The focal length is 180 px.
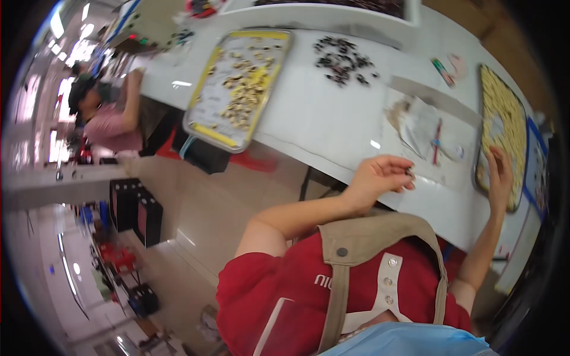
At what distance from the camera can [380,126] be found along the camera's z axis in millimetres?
312

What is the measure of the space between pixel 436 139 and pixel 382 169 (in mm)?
166

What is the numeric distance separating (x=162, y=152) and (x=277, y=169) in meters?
0.789

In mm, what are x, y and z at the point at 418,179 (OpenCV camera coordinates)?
(271, -2, 291)

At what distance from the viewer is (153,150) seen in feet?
3.112

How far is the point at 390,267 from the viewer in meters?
0.198

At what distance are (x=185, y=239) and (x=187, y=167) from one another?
970 mm

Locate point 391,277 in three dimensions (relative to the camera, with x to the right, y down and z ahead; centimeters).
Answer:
(14.6, 13.2, 18.9)

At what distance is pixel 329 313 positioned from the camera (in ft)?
0.453

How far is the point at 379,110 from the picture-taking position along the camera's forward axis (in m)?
0.311

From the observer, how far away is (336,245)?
0.215 m

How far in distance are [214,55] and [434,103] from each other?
0.597 meters

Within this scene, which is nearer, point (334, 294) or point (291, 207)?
point (334, 294)

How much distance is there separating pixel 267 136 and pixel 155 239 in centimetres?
226.4

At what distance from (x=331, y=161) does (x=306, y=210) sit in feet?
0.392

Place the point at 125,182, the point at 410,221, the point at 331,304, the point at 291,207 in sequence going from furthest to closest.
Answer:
1. the point at 125,182
2. the point at 291,207
3. the point at 410,221
4. the point at 331,304

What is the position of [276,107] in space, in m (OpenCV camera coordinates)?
(-0.015, -0.162, 0.383)

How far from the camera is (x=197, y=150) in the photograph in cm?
75.2

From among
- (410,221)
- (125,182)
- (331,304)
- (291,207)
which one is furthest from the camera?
(125,182)

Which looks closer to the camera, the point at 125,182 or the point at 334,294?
the point at 334,294

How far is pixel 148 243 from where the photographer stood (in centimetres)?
171.2

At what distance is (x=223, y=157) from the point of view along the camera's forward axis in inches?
29.79
